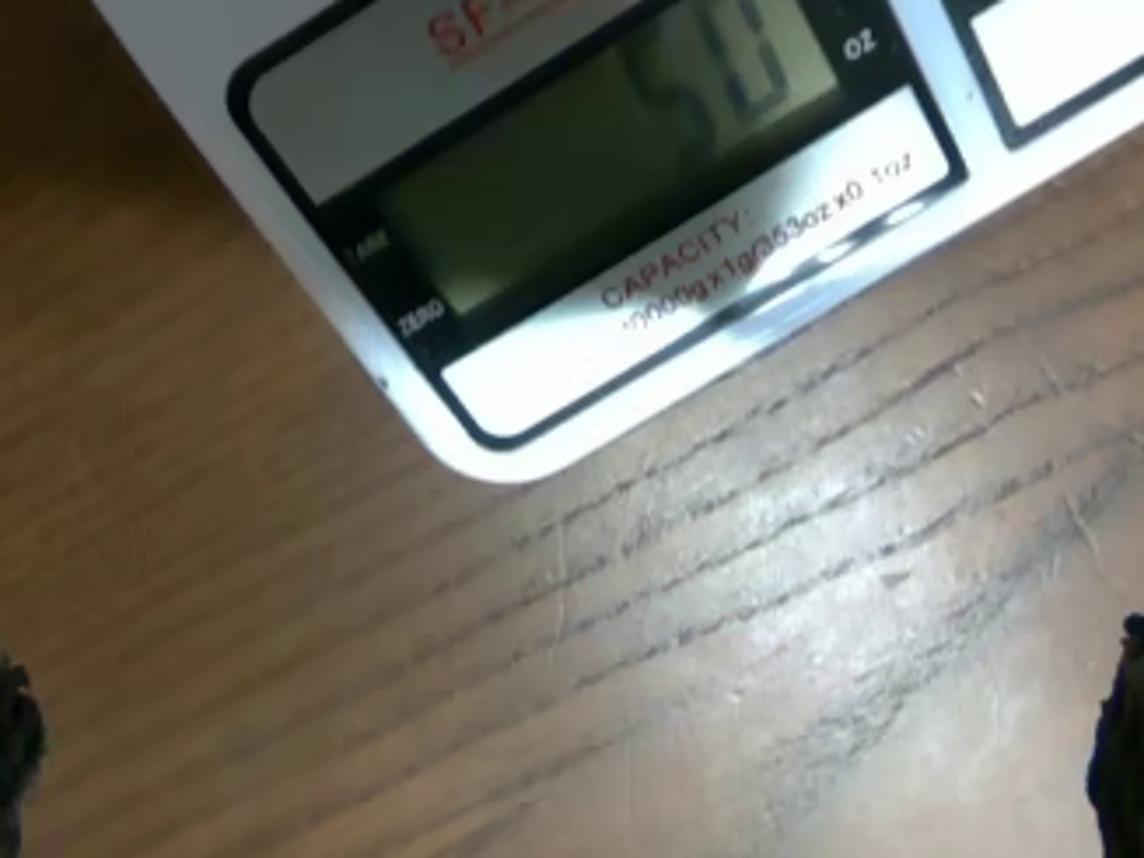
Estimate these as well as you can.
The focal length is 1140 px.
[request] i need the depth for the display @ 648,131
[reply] 13.0cm
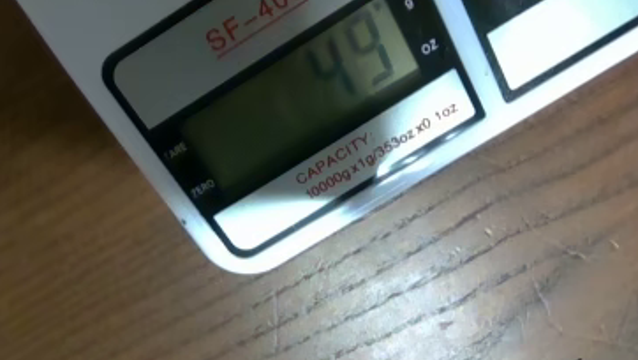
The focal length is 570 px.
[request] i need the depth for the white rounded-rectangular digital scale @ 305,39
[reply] 12.2cm
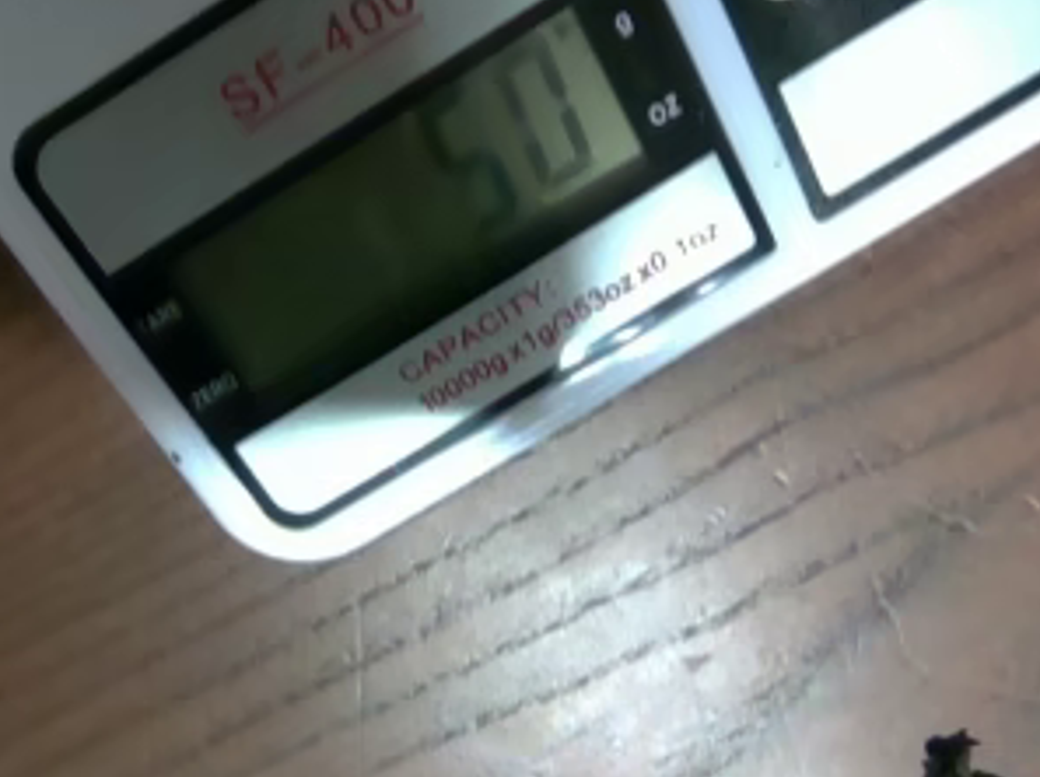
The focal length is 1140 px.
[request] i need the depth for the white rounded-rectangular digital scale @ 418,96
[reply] 12.2cm
